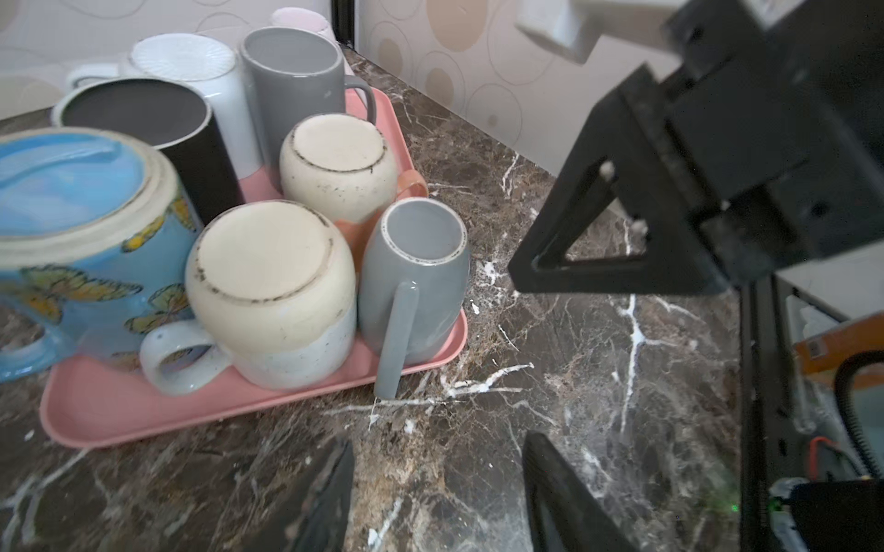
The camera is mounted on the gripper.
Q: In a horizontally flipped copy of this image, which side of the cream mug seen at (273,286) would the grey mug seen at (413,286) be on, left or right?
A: left
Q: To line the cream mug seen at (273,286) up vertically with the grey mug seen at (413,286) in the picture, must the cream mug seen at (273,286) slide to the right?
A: yes
